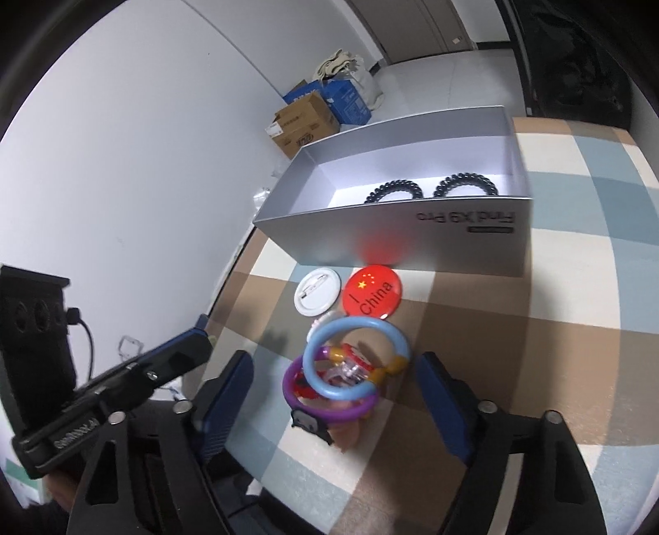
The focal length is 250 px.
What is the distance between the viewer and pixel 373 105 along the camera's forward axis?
1237 millimetres

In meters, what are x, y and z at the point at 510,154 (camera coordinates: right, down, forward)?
(0.120, -0.091, 0.127)

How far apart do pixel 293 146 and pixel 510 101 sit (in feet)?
3.529

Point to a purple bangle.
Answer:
(330,405)

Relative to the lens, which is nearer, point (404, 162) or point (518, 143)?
point (518, 143)

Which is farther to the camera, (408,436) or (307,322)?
(307,322)

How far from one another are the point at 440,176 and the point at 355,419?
7.52 inches

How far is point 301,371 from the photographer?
0.142 m

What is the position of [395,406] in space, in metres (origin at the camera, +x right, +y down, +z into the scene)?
(0.033, 0.067, 0.127)

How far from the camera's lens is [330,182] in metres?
0.247

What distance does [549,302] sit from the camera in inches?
4.11

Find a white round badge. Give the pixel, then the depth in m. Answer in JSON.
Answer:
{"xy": [317, 291], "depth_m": 0.198}

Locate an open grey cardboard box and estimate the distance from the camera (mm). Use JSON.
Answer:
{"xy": [395, 236], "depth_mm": 139}

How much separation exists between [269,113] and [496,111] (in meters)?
1.252

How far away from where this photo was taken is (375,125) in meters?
0.168

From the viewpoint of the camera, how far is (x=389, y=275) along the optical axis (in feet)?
0.545

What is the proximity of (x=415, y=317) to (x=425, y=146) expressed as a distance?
0.430 ft

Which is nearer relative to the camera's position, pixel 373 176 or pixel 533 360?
pixel 533 360

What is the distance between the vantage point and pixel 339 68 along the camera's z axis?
0.973 meters

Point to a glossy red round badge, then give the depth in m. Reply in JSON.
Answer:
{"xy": [372, 293], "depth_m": 0.166}

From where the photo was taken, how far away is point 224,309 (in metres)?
0.259

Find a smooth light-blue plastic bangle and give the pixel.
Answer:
(356, 359)
